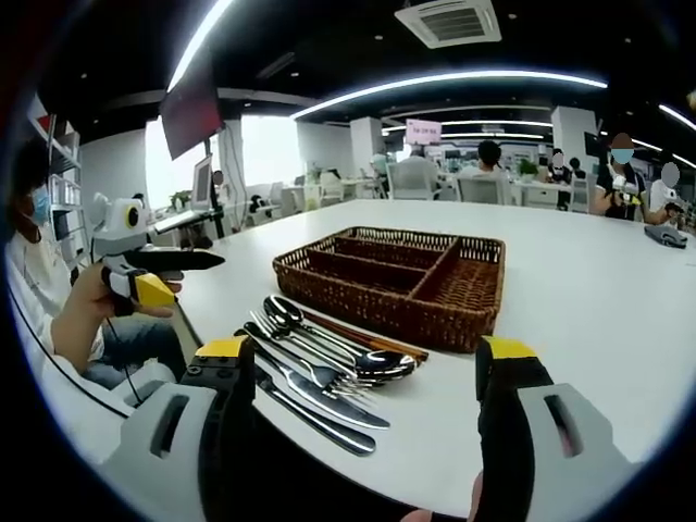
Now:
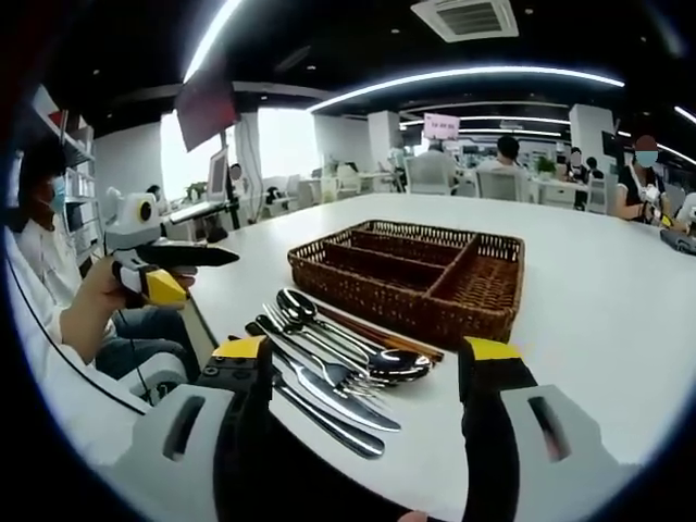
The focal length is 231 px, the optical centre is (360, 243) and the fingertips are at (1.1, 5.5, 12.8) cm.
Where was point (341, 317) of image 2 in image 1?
[327, 321]
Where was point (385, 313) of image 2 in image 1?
[369, 317]
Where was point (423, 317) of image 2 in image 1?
[407, 319]
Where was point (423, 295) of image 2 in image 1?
[406, 297]
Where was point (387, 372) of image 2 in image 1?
[372, 372]
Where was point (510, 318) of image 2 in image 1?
[491, 316]
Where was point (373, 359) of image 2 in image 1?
[359, 361]
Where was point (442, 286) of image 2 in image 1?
[423, 289]
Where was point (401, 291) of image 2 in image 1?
[384, 295]
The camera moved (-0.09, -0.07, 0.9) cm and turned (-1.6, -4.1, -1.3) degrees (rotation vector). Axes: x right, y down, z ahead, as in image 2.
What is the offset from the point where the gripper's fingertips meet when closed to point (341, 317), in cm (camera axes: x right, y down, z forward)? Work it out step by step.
In image 1: (327, 321)
Lens distortion: small
Corrected for the turn = (327, 321) rotated by (1.6, 4.1, 1.3) degrees = (342, 313)
Disparity in y = 313 - 317 = -4 px, too small to triangulate
Estimated depth ≈ 28.1 cm
Right of the camera ≈ -2.4 cm
Down from the camera ≈ 9.4 cm
Offset = (right, down, depth) - fingertips = (-2.4, 9.4, 28.1) - (1.1, 5.5, 12.8) = (-3.5, 3.9, 15.3) cm
Would the fingertips close on that exact spot? no
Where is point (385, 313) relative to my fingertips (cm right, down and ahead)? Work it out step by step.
In image 1: (369, 317)
Lens distortion: small
Corrected for the turn = (369, 317) rotated by (1.6, 4.1, 1.3) degrees = (384, 311)
Disparity in y = 311 - 313 = -2 px, too small to triangulate
Estimated depth ≈ 26.2 cm
Right of the camera ≈ 2.9 cm
Down from the camera ≈ 8.3 cm
Offset = (right, down, depth) - fingertips = (2.9, 8.3, 26.2) - (1.1, 5.5, 12.8) = (1.8, 2.8, 13.4) cm
Would the fingertips close on that exact spot? no
